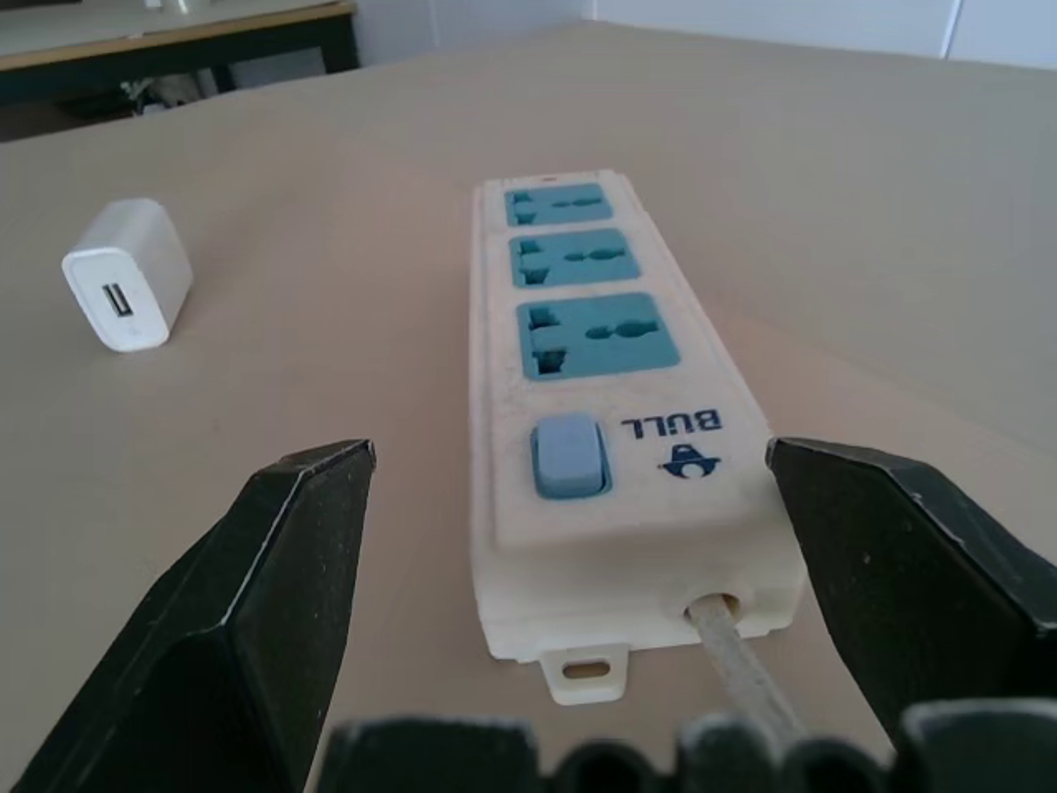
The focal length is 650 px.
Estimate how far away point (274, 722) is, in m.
0.063
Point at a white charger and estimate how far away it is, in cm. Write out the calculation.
Pixel: (126, 278)
Opposite edges: (100, 214), (165, 342)
Size in the image = √((165 − 100)² + (342 − 214)²) = 144 px
Physical size ≈ 5.0 cm
Distance from the camera = focal length × physical size ÷ size in the image = 650 × 5.0 ÷ 144 = 22.6 cm
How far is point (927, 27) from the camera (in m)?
0.467
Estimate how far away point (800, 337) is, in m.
0.216
